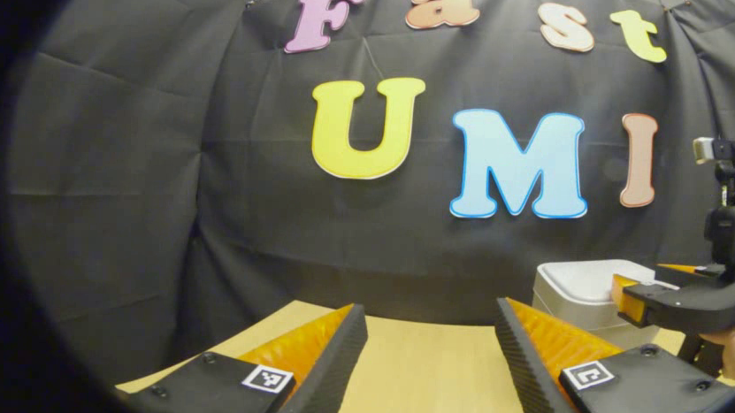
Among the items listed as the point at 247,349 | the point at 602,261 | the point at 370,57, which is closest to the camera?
the point at 602,261

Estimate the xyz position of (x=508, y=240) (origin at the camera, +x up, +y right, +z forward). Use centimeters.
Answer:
(-11.3, 37.9, 70.1)

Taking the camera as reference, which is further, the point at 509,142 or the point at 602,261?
the point at 509,142

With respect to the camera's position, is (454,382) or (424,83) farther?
(424,83)

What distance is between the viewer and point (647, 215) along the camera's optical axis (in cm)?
55.5

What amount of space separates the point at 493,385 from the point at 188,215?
1.173 m

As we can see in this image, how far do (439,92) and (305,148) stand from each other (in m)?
0.452

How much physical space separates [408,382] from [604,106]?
1.004 meters

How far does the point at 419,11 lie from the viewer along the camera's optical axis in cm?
74.9

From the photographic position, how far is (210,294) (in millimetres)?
1033

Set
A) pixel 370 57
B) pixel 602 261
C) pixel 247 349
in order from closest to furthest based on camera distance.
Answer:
pixel 602 261, pixel 247 349, pixel 370 57

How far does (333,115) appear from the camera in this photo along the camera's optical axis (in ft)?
2.703

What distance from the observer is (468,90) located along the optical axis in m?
0.709

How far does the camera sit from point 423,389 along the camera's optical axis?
46.7 cm

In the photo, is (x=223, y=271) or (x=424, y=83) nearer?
(x=424, y=83)

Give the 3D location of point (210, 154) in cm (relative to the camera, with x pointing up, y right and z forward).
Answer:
(21.2, -64.2, 99.3)

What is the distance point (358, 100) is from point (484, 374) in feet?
2.976

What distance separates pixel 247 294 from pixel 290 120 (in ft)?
2.425

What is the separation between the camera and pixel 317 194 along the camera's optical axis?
856 millimetres

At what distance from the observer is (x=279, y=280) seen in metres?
0.929

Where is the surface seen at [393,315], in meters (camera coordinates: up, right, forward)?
(-0.384, 0.065, 0.819)

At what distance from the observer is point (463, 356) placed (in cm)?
58.6

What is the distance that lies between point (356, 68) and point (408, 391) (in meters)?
1.003
